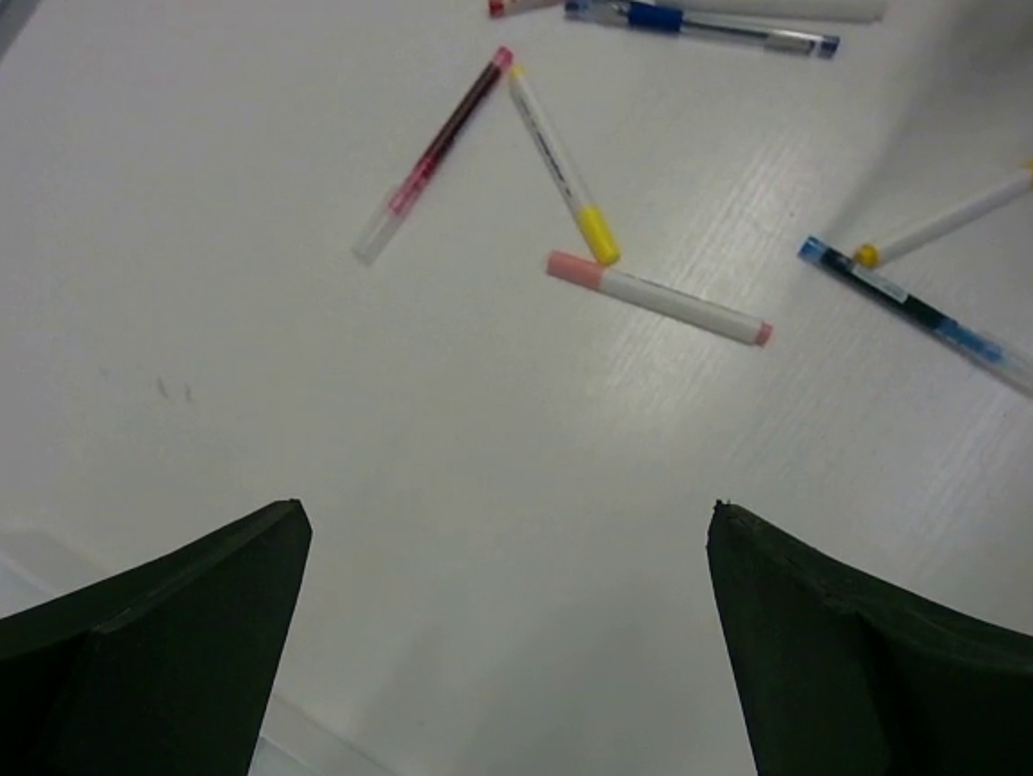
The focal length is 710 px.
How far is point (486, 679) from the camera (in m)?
0.369
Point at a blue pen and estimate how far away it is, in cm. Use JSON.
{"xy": [1019, 369], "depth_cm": 35.1}
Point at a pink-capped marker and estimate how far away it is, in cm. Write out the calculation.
Position in the image: (564, 265)
Endpoints: (547, 260), (768, 337)
Apparent size = √((768 − 547)² + (337 − 260)²) = 234 px
Actual size ≈ 12.3 cm
Depth = focal length × actual size / apparent size = 710 × 12.3 / 234 = 37.3 cm
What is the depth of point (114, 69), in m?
0.427
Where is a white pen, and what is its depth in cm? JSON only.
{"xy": [591, 224], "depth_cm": 37.7}
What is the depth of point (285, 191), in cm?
40.6
